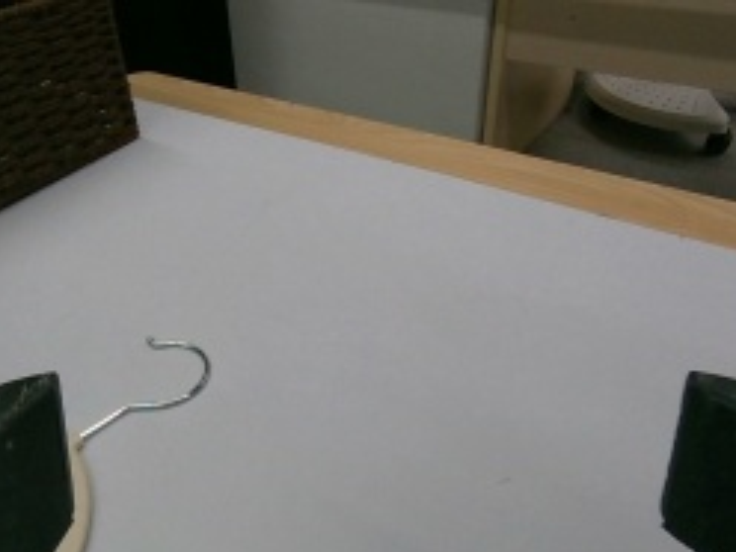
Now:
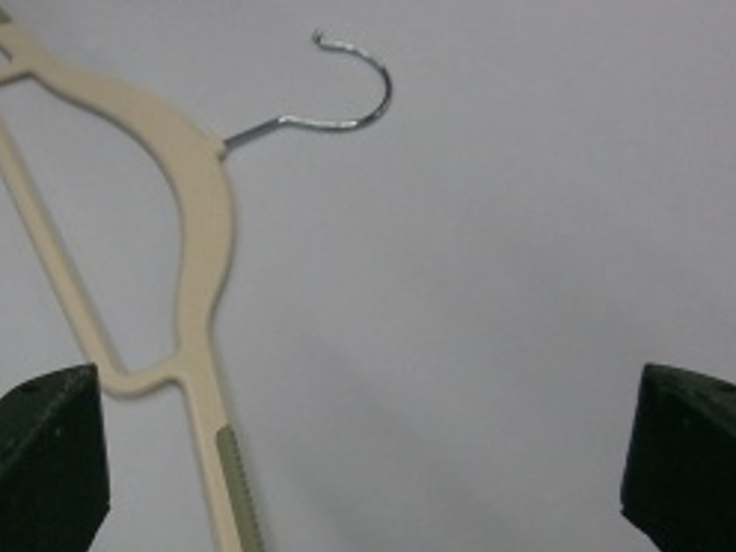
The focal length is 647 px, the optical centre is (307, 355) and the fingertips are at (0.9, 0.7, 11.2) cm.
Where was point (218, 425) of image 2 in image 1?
out of view
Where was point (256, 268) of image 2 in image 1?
[112, 528]
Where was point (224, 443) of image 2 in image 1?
out of view
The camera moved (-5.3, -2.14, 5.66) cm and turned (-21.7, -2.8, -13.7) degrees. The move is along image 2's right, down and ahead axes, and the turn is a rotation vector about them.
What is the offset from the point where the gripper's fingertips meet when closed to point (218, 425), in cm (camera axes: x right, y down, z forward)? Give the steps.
Same point in image 1: out of view, so can't triangulate
Depth by eye ≈ 19.0 cm
Right of the camera = (x - centre x) · depth / focal length = (218 - 307) · 19.0 / 647 = -2.6 cm
Down from the camera = (y - centre y) · depth / focal length = (425 - 355) · 19.0 / 647 = 2.1 cm
From the fingertips = (right, down, depth) - fingertips = (-2.6, 2.1, 19.0) - (0.9, 0.7, 11.2) = (-3.5, 1.4, 7.8) cm
Between the fingers? no
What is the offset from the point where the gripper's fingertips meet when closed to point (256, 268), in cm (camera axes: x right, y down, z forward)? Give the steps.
Same point in image 1: (112, 528)
Lens distortion: small
Corrected for the turn = (112, 528) rotated by (21.7, 2.8, 13.7) degrees = (143, 234)
Disparity in x = 143 - 256 = -113 px
Pixels from centre = 143 - 307 = -164 px
Depth = (focal length · move right - pixels from centre · move ahead) / disparity = (647 · (-5.3) - (-164) · 5.66) / (-113) = (-3429.1 - (-928.24)) / (-113) = -2500.86 / (-113) = 22.1 cm
Right of the camera = (x - centre x) · depth / focal length = (256 - 307) · 22.1 / 647 = -1.7 cm
Down from the camera = (y - centre y) · depth / focal length = (268 - 355) · 22.1 / 647 = -3.0 cm
From the fingertips = (right, down, depth) - fingertips = (-1.7, -3.0, 22.1) - (0.9, 0.7, 11.2) = (-2.6, -3.7, 10.9) cm
Between the fingers? no
